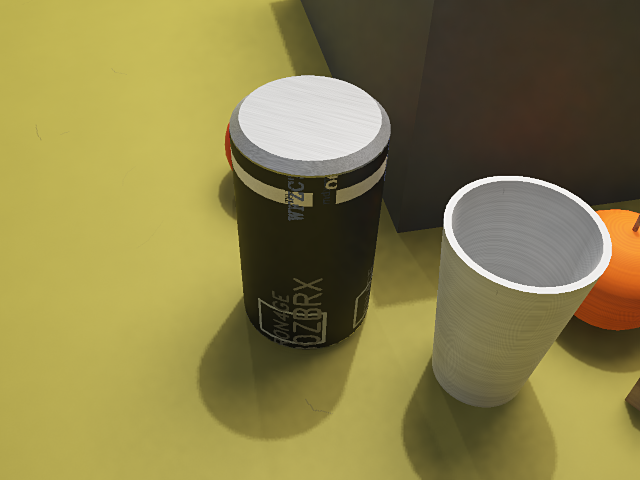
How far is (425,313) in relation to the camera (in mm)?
356

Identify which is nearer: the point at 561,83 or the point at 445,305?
the point at 445,305

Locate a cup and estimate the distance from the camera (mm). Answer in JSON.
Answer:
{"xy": [498, 312], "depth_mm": 256}

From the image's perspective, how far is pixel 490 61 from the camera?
32.2 cm

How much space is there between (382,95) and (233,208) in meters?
0.112

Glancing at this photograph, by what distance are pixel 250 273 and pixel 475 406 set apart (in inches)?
4.89

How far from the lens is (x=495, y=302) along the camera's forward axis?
252mm

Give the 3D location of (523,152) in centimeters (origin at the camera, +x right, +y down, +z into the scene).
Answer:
(11.3, -4.9, 37.1)

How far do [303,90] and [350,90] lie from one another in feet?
0.065

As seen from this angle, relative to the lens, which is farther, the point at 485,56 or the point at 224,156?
the point at 224,156

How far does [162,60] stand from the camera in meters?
0.520

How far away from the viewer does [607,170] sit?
39.7 centimetres

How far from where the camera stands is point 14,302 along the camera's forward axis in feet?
1.158

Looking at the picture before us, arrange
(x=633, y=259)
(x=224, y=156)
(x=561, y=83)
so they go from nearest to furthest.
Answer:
(x=633, y=259)
(x=561, y=83)
(x=224, y=156)

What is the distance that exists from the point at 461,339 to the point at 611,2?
17.4 centimetres

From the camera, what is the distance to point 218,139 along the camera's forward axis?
45.4cm

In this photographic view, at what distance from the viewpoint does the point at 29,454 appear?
0.968 feet

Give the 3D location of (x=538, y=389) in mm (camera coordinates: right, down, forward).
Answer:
(106, 73, 325)
